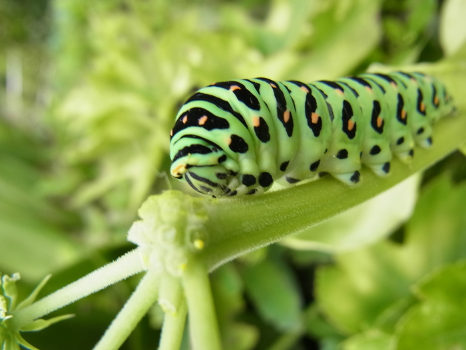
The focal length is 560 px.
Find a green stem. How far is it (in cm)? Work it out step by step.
Location: (80, 289)
Edge pixels: (9, 323), (141, 259)
Apparent size = sqrt((141 - 9)**2 + (323 - 259)**2) = 147 px
True size ~ 1.4 cm
Distance from the camera = focal length * true size / apparent size = 560 * 1.4 / 147 = 5.3 cm
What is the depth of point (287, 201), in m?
0.060
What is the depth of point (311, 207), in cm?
6.2
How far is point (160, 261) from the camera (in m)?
0.052
